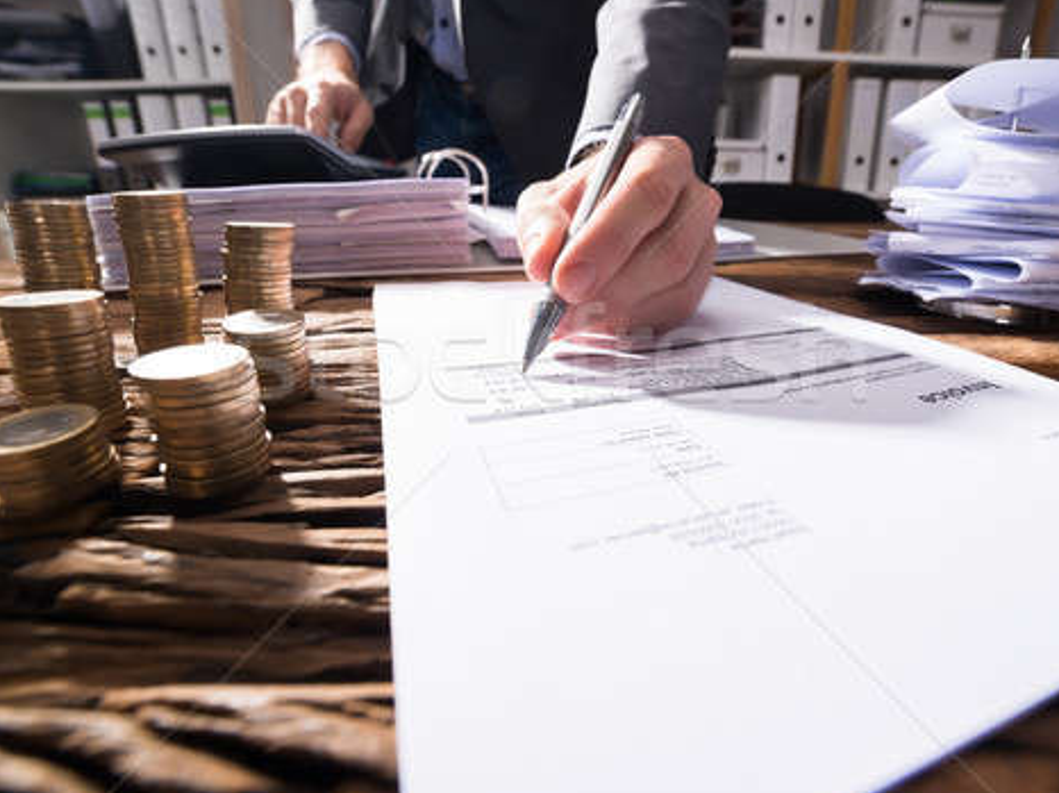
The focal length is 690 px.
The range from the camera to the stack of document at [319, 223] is 51 centimeters.
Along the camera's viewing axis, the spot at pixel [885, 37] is 151 centimeters out.
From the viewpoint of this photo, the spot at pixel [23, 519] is 22 centimeters away.
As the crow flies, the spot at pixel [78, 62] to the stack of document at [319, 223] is 138 centimeters.
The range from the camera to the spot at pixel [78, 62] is 148 centimeters.
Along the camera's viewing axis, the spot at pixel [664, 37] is 54 centimeters out.
